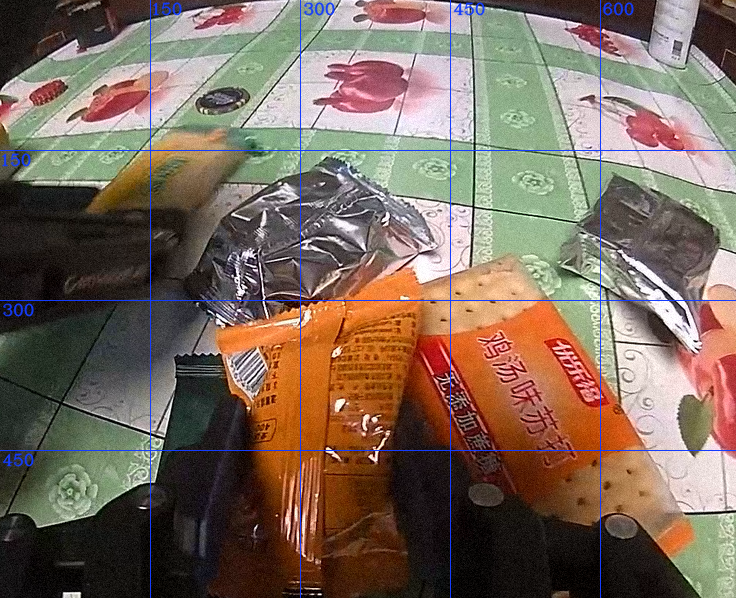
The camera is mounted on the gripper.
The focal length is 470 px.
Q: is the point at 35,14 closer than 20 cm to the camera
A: yes
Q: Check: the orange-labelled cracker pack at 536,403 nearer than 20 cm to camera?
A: yes
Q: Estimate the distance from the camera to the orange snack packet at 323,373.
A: about 11.6 cm
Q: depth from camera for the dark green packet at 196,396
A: about 14.6 cm
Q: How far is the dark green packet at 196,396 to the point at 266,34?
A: about 37.7 cm
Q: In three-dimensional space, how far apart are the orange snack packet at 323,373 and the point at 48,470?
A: about 11.1 cm
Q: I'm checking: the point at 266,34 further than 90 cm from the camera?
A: no
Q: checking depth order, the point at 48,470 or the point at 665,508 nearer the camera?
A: the point at 665,508
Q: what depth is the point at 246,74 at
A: about 32.7 cm
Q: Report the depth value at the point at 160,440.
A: about 14.1 cm
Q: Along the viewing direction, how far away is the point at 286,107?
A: about 28.5 cm
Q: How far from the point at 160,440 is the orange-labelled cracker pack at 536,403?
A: about 12.0 cm
